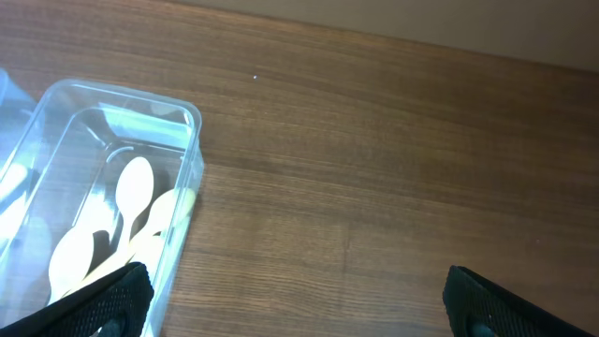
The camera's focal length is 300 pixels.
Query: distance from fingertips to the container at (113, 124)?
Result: 11.9 inches.
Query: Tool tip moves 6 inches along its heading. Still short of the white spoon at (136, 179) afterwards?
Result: Yes
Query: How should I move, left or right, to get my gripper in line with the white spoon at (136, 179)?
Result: Easy: left.
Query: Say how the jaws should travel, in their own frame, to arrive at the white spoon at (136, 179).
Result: Go 6.6 inches left, 2.8 inches down and 8.2 inches forward.
